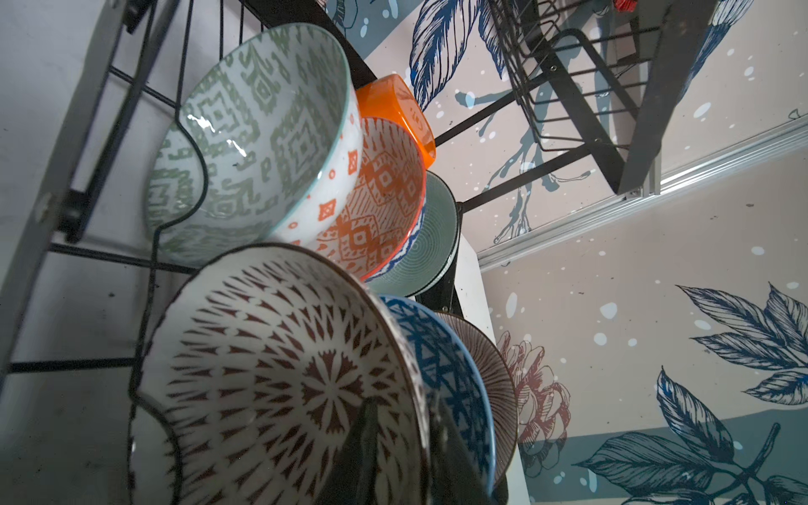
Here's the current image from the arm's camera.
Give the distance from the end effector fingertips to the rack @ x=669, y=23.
6.3 inches.
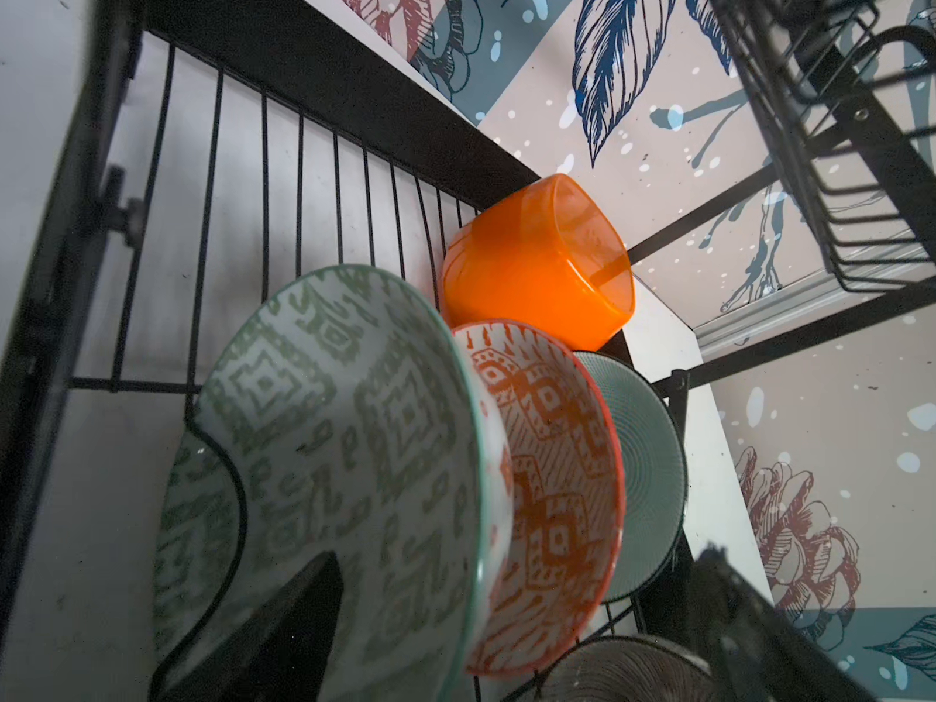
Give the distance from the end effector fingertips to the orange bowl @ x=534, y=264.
5.5 inches.
